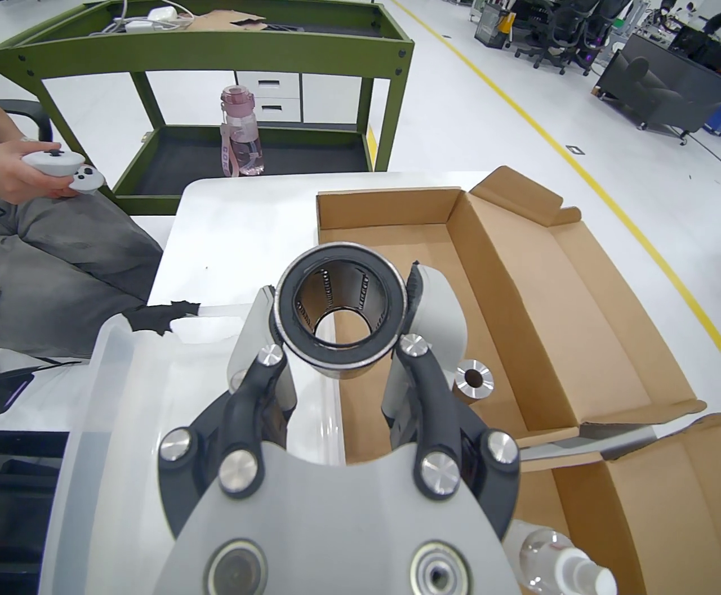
Give me the depth of the smaller steel bushing at x=475, y=382. Roughly is fine. Answer in a sentence.
That's 0.26 m.
Is the spot at pixel x=624, y=470 nearer the camera than the spot at pixel x=542, y=180 is? Return a boolean.
true
How far from the camera would you say the spot at pixel x=289, y=41 is? Roughly is fine. Tell me briefly.
Somewhere near 0.40 m.
the spot at pixel x=80, y=523 further from lens than the spot at pixel x=492, y=50
Return a boolean.
false
Estimate how far from the lens the spot at pixel x=572, y=178 is. Roughly is fine. Tell me briefly.
Maybe 1.58 m.
I'd like the distance from the camera to the spot at pixel x=369, y=448. Roughly is fine. Tell me briefly.
Estimated at 0.26 m.
How far do you reckon the smaller steel bushing at x=475, y=382 is from the spot at pixel x=289, y=41? Roughly is fine. Tell me briefly.
roughly 0.54 m
